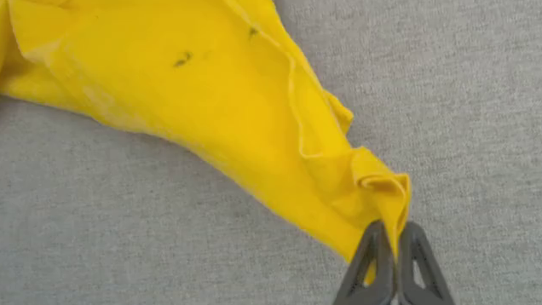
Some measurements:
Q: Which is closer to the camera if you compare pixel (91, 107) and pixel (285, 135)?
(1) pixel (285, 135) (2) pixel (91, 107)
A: 1
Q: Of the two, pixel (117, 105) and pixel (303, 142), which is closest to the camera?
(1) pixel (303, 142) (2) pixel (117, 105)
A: 1
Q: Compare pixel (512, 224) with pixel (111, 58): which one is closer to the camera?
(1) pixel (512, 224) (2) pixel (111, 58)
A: 1
